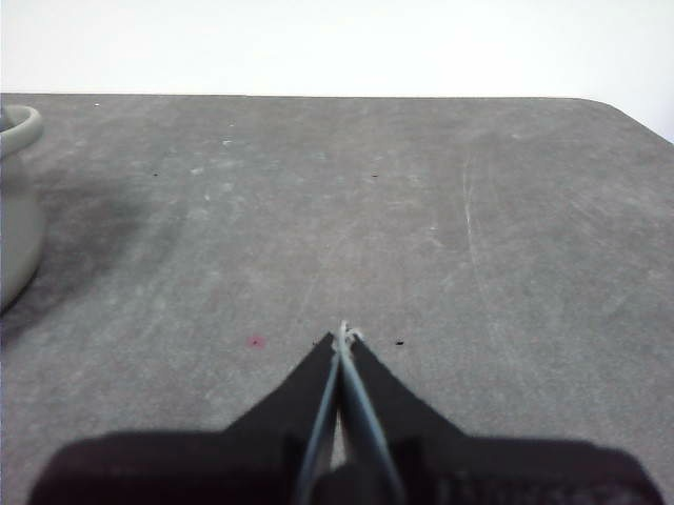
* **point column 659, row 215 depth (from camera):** 42.7 cm
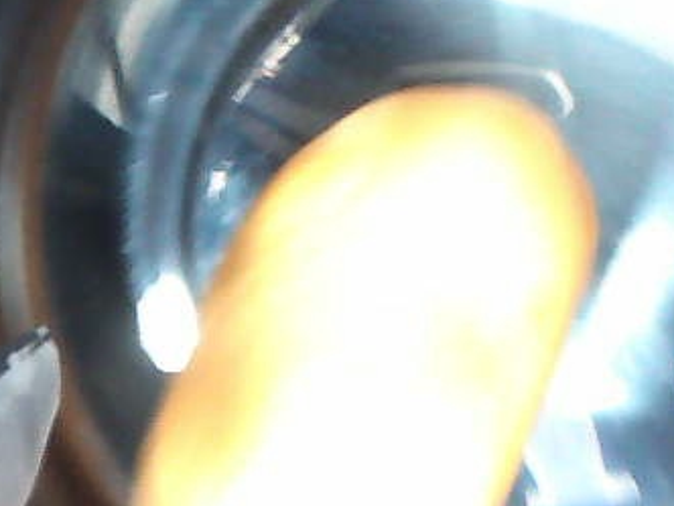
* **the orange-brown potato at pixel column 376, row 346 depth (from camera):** 11.9 cm
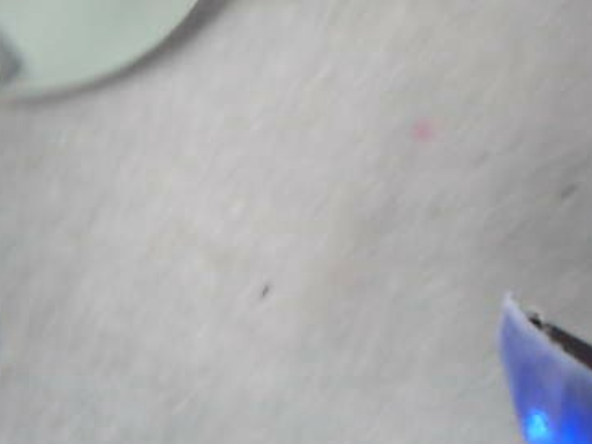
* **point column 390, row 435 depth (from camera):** 8.8 cm
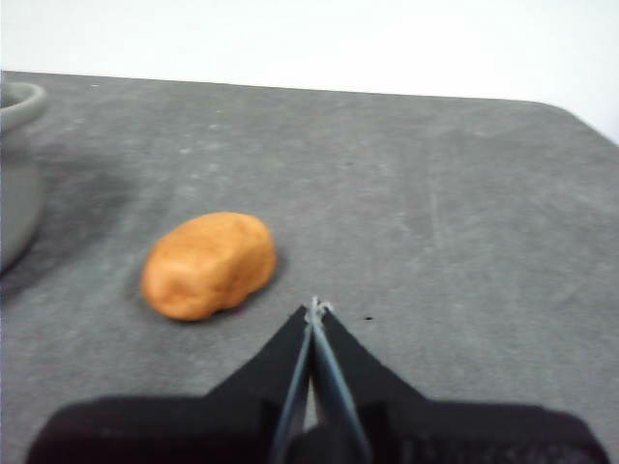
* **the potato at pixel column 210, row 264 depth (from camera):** 25.7 cm
